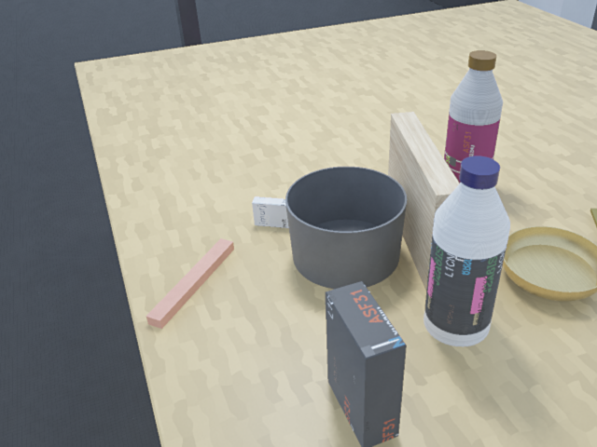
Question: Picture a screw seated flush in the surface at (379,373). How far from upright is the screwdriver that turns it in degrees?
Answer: 90

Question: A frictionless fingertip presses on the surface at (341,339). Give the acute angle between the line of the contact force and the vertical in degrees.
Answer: 90

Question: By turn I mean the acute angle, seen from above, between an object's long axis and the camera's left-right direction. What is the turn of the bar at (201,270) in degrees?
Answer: 64

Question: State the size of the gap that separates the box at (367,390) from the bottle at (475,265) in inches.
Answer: 3.1

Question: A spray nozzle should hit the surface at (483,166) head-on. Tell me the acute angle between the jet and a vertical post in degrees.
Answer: 0

